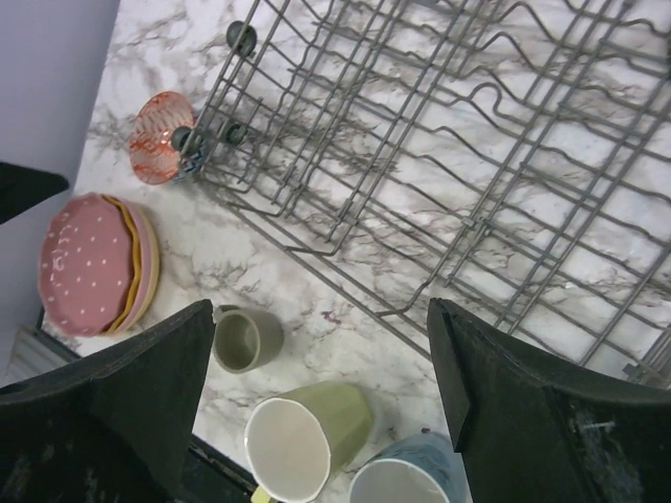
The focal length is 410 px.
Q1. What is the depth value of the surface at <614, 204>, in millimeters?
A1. It's about 332 mm away.

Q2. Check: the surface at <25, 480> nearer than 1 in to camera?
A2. No.

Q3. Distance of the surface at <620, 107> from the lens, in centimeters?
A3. Estimated at 34 cm.

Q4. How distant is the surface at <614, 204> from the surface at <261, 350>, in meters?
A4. About 0.35 m, straight-line.

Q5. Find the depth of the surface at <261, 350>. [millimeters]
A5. About 425 mm from the camera.

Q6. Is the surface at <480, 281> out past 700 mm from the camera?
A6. No.

